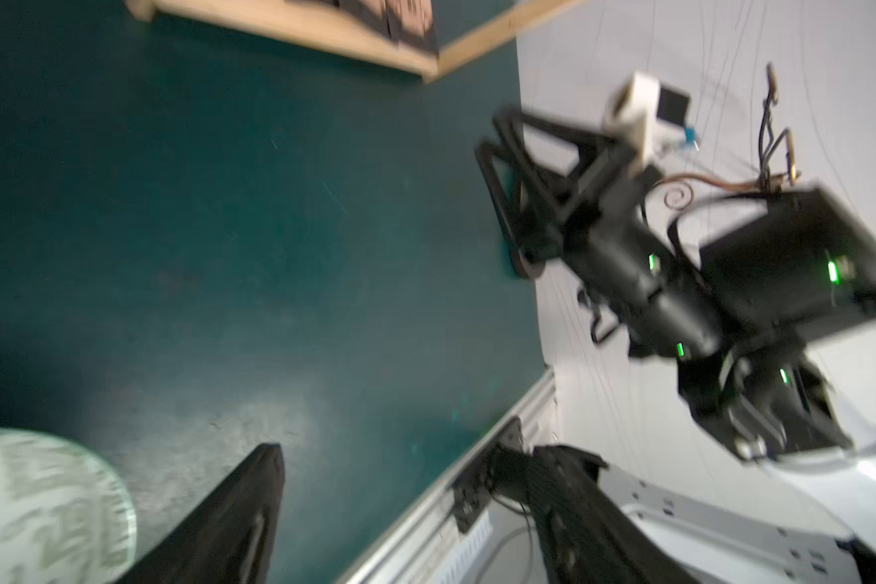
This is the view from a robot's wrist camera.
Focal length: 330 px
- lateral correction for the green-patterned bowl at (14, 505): 17.6 cm to the left
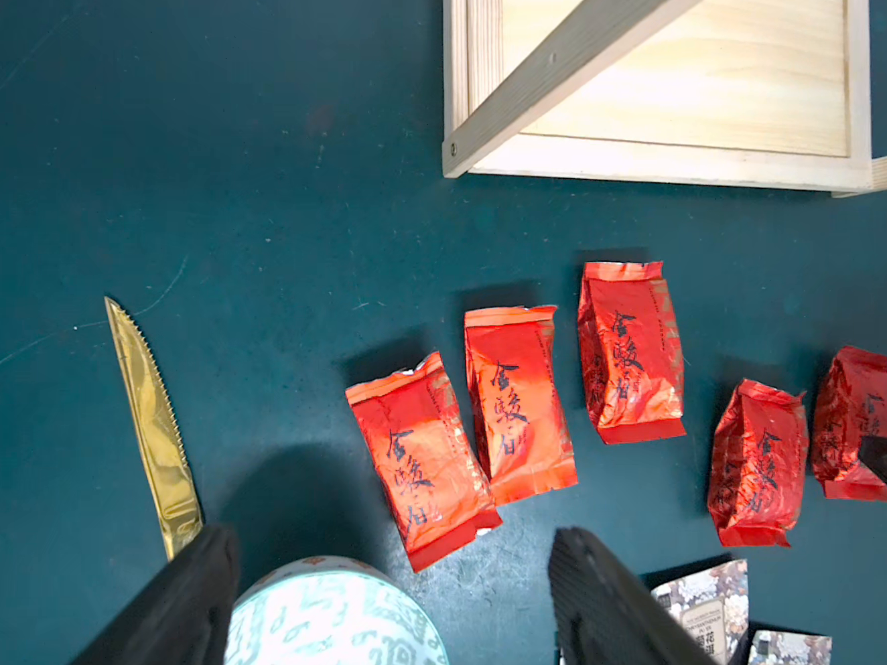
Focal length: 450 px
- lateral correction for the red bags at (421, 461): 1.3 cm to the right
